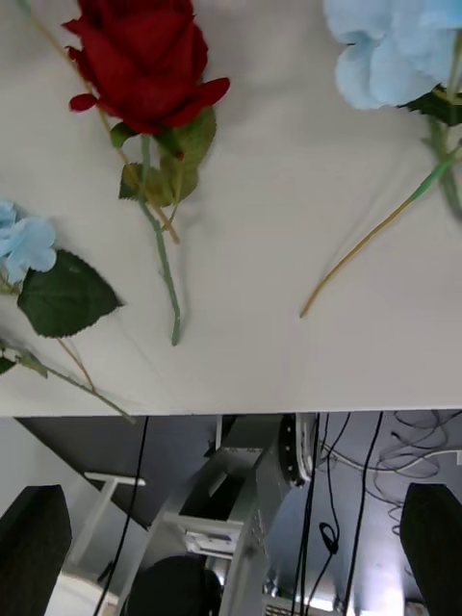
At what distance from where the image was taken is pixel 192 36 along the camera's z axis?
0.623ft

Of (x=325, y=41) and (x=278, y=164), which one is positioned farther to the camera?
(x=278, y=164)

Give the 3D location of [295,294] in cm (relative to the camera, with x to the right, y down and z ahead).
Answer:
(6.0, -1.3, 33.0)

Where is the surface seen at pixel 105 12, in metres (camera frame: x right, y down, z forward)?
(-0.057, -0.141, 0.177)

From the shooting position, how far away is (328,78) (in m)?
0.22

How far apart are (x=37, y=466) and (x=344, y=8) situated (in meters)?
3.18

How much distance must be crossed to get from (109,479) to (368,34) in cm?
316.3

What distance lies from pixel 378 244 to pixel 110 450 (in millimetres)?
2685

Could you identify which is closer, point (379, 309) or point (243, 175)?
point (243, 175)

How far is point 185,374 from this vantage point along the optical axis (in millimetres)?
458

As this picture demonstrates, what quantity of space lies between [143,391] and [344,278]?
0.32 m

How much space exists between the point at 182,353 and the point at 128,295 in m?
0.09

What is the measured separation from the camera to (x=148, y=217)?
0.29 meters

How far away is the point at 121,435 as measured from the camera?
2.38 meters

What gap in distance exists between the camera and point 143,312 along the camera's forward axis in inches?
15.74

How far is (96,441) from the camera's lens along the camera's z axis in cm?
253.8

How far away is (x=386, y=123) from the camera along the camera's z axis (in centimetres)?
22.5

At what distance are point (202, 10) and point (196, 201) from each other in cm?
12.0

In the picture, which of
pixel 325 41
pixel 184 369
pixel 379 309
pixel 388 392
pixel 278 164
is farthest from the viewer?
pixel 184 369

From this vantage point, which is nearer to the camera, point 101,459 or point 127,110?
point 127,110

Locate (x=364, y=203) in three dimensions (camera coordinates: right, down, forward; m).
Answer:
(0.095, -0.073, 0.260)

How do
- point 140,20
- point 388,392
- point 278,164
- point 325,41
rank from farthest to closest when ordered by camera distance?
point 388,392
point 278,164
point 325,41
point 140,20

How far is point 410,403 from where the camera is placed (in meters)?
0.39
